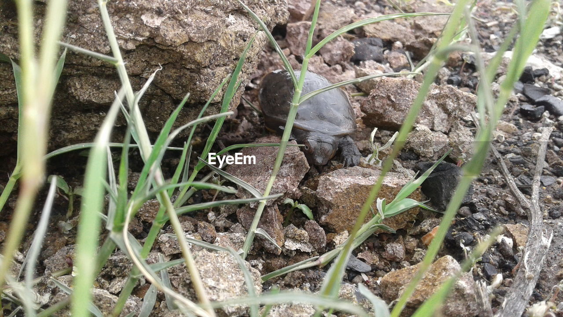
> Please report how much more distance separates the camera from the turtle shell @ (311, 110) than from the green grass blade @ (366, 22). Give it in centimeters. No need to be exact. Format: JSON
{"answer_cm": 35}
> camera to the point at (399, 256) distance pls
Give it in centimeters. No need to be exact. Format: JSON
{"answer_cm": 62}
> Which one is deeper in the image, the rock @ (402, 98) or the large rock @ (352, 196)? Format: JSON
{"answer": "rock"}
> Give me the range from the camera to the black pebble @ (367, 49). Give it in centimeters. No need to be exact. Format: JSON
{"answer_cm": 93}
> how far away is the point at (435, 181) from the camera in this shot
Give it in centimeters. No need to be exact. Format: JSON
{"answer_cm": 66}
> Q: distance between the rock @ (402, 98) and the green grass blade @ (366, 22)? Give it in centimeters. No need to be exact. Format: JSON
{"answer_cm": 25}
